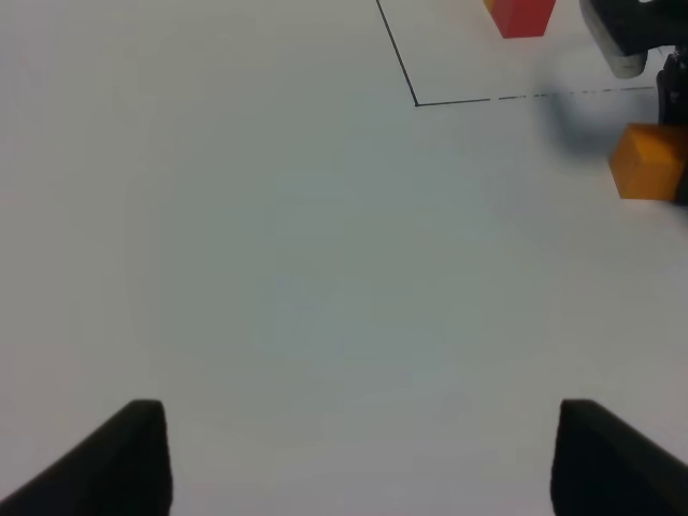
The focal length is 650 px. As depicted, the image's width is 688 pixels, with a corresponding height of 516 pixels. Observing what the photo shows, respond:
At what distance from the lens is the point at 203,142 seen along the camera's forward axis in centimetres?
47.0

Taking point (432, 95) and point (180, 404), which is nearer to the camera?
point (180, 404)

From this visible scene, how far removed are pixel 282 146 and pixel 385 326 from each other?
0.546ft

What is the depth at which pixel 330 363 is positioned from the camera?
1.198 feet

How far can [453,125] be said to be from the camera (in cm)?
49.8

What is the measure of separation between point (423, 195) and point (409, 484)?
7.95 inches

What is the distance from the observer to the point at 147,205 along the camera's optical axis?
43.0 cm

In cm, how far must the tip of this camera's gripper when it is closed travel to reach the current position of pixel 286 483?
21.7

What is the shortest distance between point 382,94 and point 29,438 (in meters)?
0.344

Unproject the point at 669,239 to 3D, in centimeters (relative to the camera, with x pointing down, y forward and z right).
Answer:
(-1.5, 43.9, 21.3)

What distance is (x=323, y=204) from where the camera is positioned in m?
0.440

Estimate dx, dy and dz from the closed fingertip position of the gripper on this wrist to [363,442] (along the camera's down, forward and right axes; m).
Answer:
(0.063, 0.214, 0.004)

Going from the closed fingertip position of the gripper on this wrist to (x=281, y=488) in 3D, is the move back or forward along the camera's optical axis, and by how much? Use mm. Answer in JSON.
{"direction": "forward", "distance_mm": 197}

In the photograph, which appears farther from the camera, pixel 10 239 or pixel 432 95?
pixel 432 95

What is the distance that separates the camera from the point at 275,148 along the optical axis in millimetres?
471

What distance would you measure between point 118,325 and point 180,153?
14.4 cm

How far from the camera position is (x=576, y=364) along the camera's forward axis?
1.230 ft

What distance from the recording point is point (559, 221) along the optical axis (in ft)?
1.454

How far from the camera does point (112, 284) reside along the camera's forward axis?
0.390m

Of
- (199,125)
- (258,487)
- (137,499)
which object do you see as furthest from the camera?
(199,125)

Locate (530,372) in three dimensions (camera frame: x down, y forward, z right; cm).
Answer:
(6.2, 37.0, 10.2)

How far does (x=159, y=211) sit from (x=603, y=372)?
0.952 ft

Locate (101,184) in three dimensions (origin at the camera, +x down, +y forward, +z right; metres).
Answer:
(-0.052, 0.439, -0.166)

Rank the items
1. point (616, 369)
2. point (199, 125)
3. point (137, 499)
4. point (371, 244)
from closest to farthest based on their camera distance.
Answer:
point (137, 499) → point (616, 369) → point (371, 244) → point (199, 125)

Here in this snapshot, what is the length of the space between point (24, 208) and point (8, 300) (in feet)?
0.238

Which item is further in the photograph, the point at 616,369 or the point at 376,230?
the point at 376,230

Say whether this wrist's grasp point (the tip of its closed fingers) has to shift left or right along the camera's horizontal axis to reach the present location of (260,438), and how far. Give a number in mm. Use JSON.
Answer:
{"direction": "left", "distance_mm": 49}
